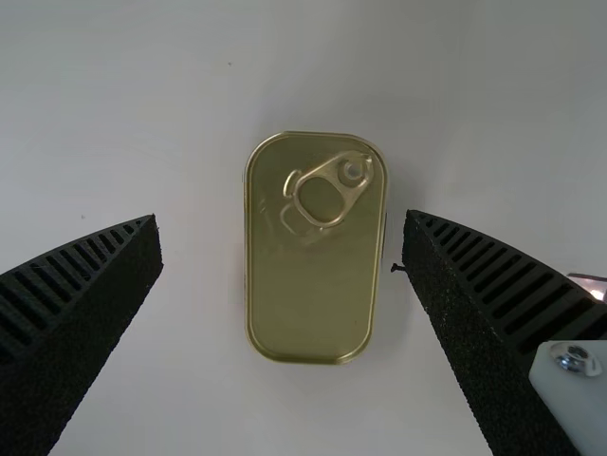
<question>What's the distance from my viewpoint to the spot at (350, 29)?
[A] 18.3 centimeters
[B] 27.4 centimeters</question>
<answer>[A]</answer>
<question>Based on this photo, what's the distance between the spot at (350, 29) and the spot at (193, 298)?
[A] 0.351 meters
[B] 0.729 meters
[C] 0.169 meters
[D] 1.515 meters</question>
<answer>[C]</answer>
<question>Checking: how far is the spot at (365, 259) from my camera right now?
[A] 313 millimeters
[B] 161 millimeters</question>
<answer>[B]</answer>
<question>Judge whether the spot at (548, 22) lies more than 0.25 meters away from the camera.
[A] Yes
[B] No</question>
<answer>[B]</answer>
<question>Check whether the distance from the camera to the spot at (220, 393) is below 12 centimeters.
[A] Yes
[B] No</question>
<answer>[B]</answer>
